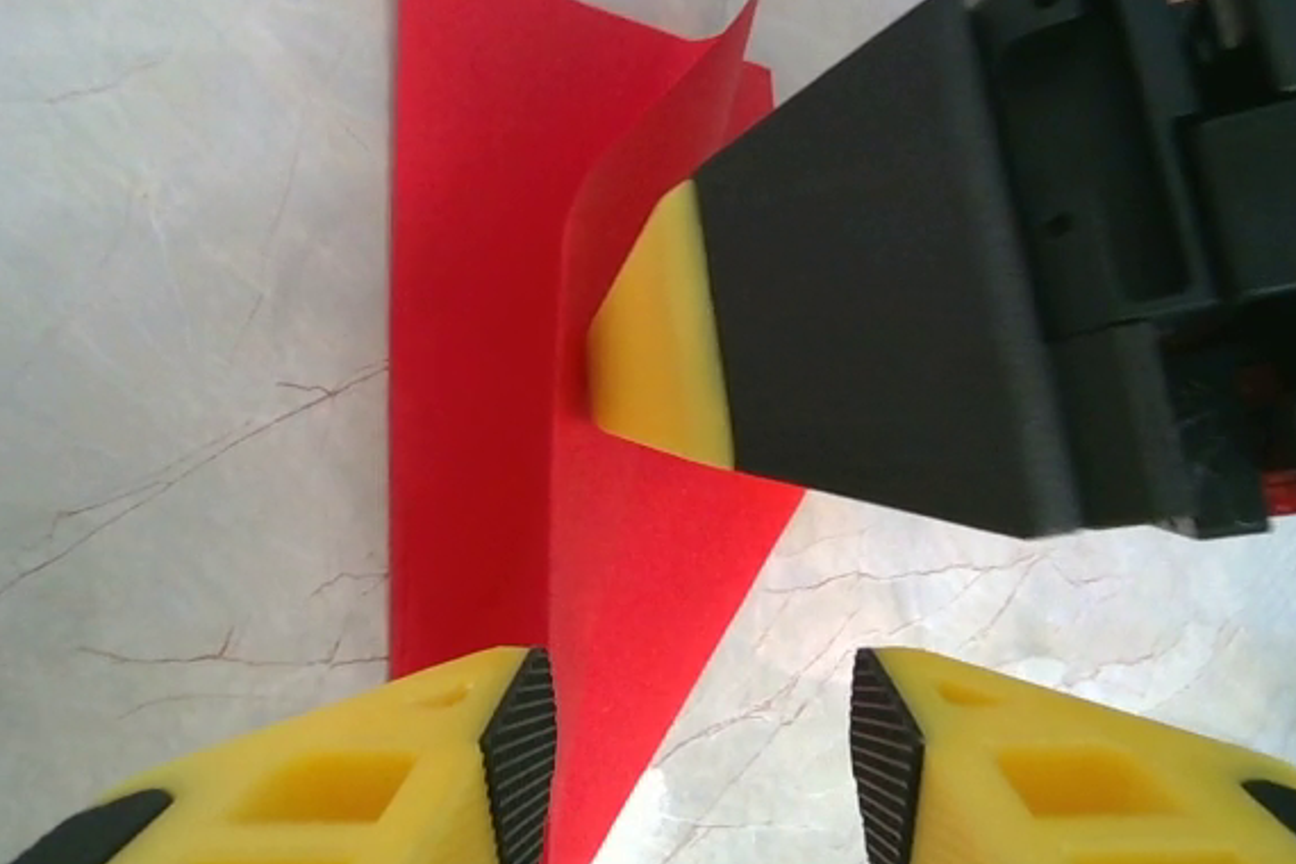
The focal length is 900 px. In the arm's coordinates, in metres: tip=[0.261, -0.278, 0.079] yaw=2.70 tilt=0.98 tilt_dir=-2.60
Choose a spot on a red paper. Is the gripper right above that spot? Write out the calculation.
Red paper: at (553, 114)
Spot straight below the gripper: (443, 674)
Error right in the picture ~ 0.013 m
Error up in the picture ~ 0.102 m
Picture right, in the arm's axes = (cos(yaw), sin(yaw)) = (cos(2.70), sin(2.70)) = (-0.904, 0.427)
Picture up, in the arm's axes = (-sin(yaw), cos(yaw)) = (-0.427, -0.904)
Move = error right * picture right + error up * picture up = 0.013 * (-0.904, 0.427) + 0.102 * (-0.427, -0.904) = (-0.055, -0.087) m
Goal = tip + move = (0.261, -0.278) + (-0.055, -0.087) = (0.206, -0.365) m
Length of the move = sqrt((-0.055)**2 + (-0.087)**2) = 0.103 m
Lined up (within 0.02 m)? 0.103 >= 0.02, so no
